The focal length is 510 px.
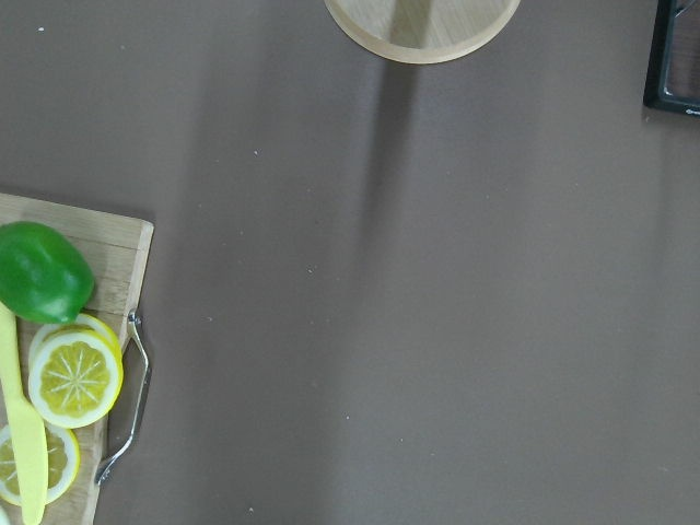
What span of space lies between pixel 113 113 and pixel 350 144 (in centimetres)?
16.8

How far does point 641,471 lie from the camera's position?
33.0 cm

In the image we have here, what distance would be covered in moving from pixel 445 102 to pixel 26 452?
0.354 metres

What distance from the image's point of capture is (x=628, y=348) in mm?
336

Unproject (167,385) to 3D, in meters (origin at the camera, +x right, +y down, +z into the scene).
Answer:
(-0.123, 0.084, 0.340)

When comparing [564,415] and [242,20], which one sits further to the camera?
[242,20]

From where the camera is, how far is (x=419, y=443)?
334mm

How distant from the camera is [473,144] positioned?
347 mm

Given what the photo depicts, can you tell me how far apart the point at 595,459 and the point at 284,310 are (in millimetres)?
227

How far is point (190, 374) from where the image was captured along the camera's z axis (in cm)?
34.0

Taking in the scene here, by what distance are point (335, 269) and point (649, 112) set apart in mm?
241

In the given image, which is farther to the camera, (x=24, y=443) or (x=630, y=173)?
(x=630, y=173)

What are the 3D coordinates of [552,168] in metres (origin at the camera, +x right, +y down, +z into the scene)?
(0.137, -0.063, 0.345)

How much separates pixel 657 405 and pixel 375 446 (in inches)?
7.42

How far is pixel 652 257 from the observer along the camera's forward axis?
1.114 ft

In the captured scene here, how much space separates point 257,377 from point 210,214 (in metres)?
0.115

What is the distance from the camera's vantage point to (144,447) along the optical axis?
0.337 m

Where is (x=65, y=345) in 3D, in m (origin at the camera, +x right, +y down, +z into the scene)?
(-0.177, 0.052, 0.313)

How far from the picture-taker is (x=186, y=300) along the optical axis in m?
0.343

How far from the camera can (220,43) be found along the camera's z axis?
1.165ft
